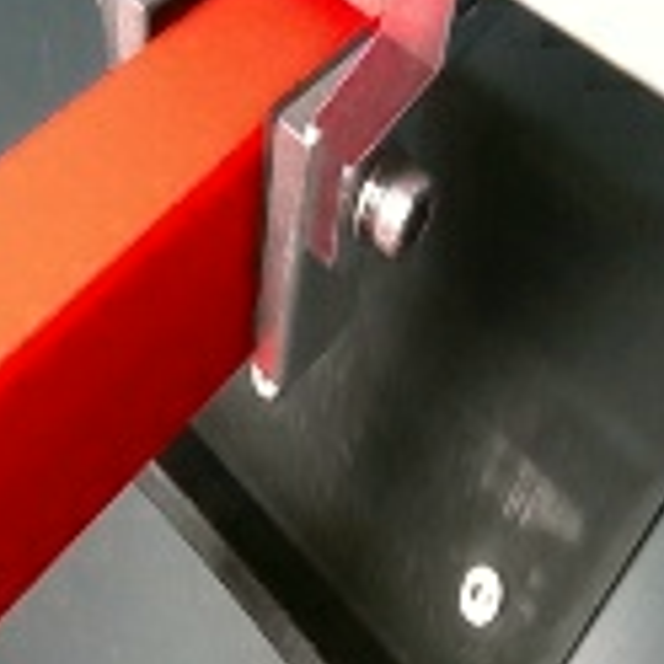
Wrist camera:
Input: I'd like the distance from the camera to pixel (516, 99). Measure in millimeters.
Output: 248 mm.
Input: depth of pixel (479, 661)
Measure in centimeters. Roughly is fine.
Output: 22 cm.
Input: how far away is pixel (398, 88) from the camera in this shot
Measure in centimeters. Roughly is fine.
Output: 13 cm.
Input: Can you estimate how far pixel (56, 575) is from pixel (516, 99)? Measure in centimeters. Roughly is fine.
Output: 18 cm.
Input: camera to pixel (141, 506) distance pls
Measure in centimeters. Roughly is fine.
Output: 27 cm.
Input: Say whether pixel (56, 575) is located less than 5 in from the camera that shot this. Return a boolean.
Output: False
